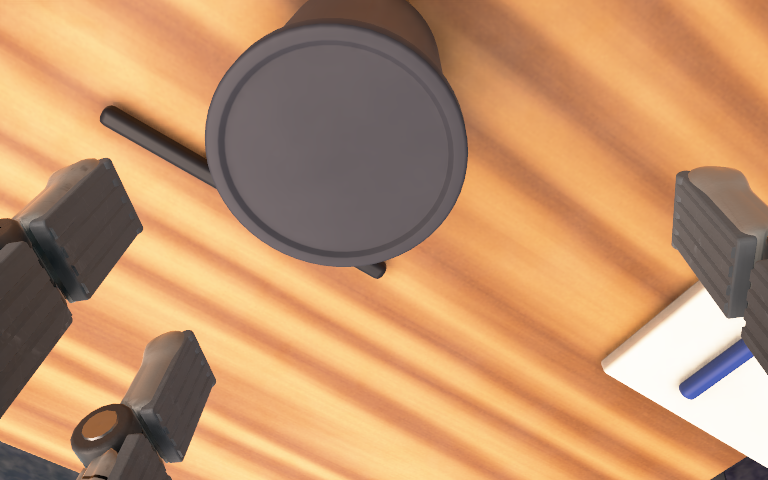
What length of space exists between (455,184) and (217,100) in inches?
3.47

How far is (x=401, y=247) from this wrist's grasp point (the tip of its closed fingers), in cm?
8.2

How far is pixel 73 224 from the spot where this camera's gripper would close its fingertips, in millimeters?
76

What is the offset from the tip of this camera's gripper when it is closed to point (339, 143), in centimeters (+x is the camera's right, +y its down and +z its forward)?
(-2.2, -3.6, 6.2)

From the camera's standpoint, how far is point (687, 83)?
1.007 ft

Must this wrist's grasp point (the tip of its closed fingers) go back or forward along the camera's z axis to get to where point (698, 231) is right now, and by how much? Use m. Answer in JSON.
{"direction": "back", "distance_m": 0.023}

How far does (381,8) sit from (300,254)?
105 millimetres

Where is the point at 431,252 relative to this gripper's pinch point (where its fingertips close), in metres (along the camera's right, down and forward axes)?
(0.023, 0.006, 0.214)

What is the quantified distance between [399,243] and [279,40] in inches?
3.40

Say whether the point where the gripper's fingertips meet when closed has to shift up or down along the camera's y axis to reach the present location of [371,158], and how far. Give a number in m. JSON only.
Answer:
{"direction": "up", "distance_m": 0.031}

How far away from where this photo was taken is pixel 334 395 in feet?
1.435

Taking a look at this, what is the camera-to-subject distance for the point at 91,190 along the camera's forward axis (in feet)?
0.437

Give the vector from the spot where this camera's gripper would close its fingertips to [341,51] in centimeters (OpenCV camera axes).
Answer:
(-2.0, -6.3, 4.4)

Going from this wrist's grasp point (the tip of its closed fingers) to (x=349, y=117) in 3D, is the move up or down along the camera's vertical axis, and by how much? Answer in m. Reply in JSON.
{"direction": "up", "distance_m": 0.044}

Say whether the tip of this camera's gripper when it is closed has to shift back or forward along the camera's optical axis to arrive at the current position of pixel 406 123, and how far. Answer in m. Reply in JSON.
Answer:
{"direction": "forward", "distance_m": 0.056}

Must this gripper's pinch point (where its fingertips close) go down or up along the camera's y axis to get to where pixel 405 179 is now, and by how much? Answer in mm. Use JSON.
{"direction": "up", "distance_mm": 24}

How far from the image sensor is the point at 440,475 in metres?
0.480

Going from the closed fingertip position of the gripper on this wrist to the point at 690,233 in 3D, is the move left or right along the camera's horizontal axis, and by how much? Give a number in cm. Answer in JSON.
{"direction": "right", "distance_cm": 6.3}

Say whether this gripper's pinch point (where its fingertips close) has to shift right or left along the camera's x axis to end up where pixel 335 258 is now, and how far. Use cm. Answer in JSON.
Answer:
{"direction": "left", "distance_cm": 2.5}

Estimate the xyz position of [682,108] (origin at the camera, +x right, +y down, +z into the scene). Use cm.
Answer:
(15.4, -6.8, 31.4)
